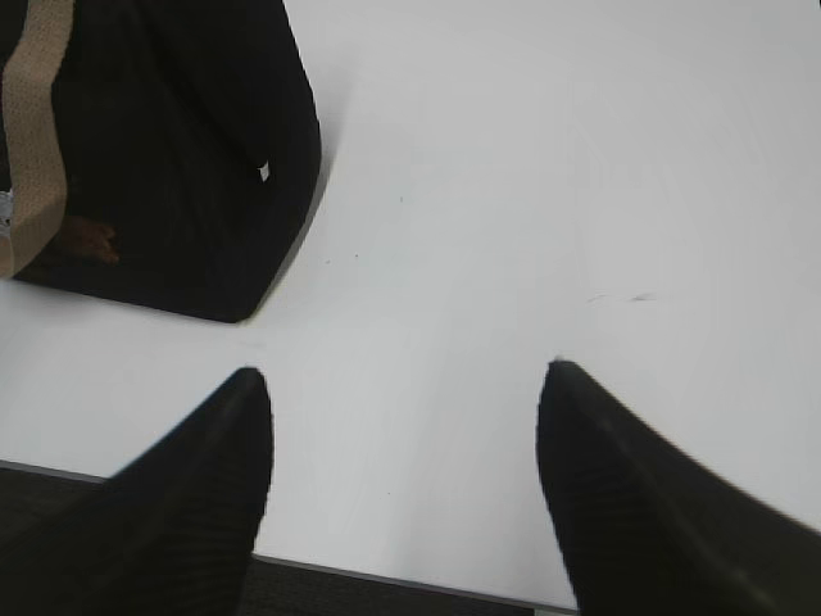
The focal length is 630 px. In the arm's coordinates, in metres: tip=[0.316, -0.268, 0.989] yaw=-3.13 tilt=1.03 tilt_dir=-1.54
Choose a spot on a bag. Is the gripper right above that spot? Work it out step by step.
Bag: pixel (180, 141)
Spot straight below the gripper: (417, 605)
Error right in the picture ~ -0.114 m
Error up in the picture ~ 0.194 m
Picture right, in the arm's axes = (cos(yaw), sin(yaw)) = (cos(-3.13), sin(-3.13)) = (-1.000, -0.012)
Picture up, in the arm's axes = (-sin(yaw), cos(yaw)) = (0.012, -1.000)
Move = error right * picture right + error up * picture up = -0.114 * (-1.000, -0.012) + 0.194 * (0.012, -1.000) = (0.116, -0.193) m
Target = tip + move = (0.316, -0.268) + (0.116, -0.193) = (0.432, -0.461) m
Length of the move = sqrt(0.116**2 + (-0.193)**2) = 0.225 m
Lined up (within 0.02 m)? 0.225 >= 0.02, so no
